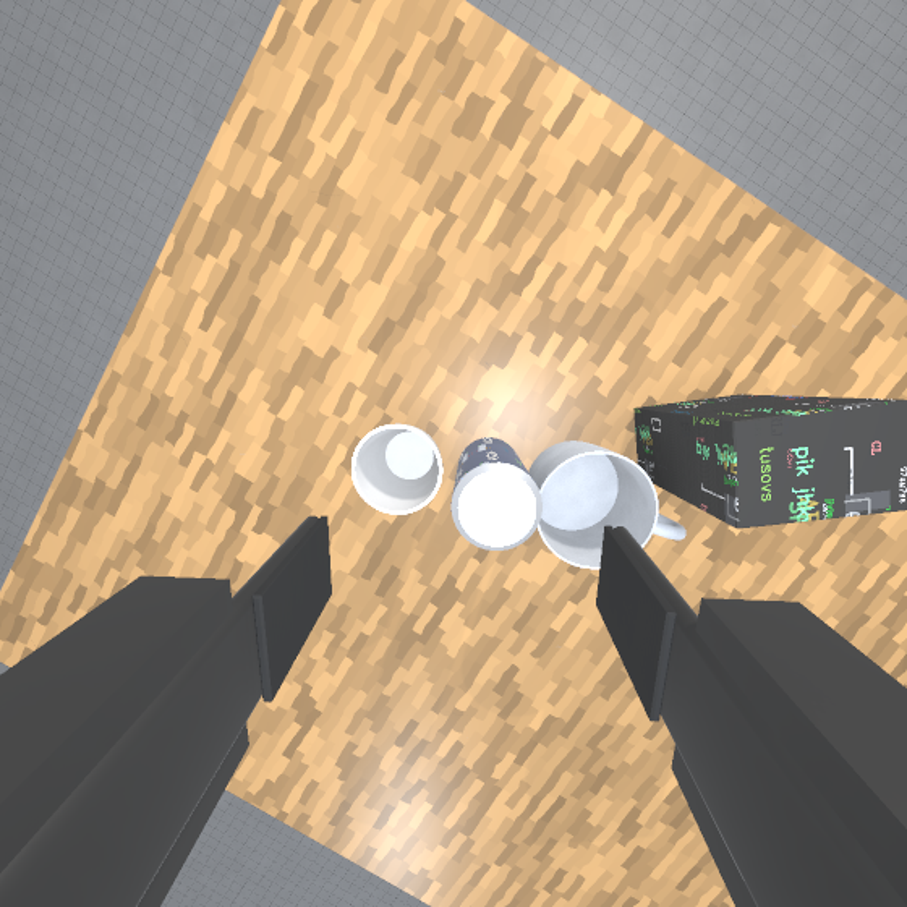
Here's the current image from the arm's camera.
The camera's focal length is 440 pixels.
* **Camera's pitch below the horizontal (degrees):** 81
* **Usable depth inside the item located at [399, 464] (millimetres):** 66
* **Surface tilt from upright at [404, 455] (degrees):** 90
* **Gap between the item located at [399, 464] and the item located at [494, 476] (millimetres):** 10
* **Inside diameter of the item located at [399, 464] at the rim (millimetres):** 61
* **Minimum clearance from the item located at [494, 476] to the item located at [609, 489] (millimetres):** 6
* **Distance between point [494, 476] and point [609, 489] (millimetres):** 172
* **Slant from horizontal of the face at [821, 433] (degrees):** 0
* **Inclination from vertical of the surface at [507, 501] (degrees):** 90
